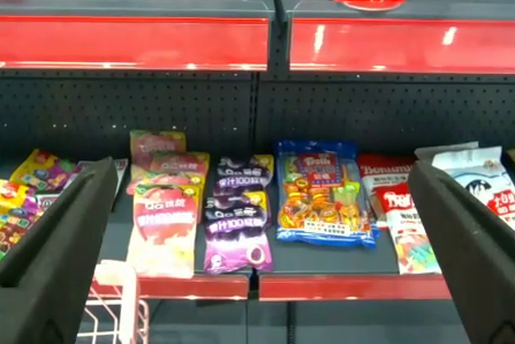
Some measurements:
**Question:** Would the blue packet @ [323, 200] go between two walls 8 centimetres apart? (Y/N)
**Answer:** N

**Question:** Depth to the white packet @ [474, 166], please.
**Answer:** 69.6 centimetres

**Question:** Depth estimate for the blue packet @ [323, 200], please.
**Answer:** 65.6 centimetres

